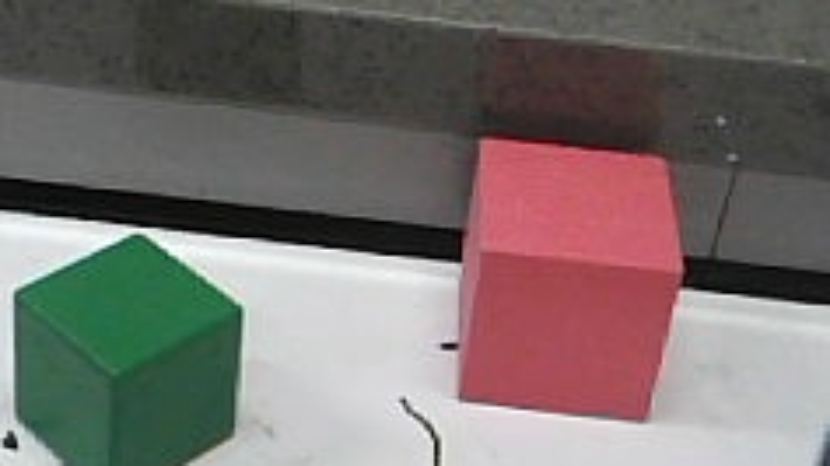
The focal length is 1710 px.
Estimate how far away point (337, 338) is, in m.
0.560
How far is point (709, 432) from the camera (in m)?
0.535
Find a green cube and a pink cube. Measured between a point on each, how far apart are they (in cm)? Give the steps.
Green cube: pixel (127, 345), depth ~ 47.6 cm
Pink cube: pixel (572, 268), depth ~ 50.4 cm
Gap in the image plane ~ 13.0 cm
Depth gap = 50.4 - 47.6 = 2.8 cm
Straight-line distance = sqrt(gap in the image plane**2 + depth gap**2) = sqrt(13.0**2 + 2.8**2) = 13.3 cm
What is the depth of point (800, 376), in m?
0.559
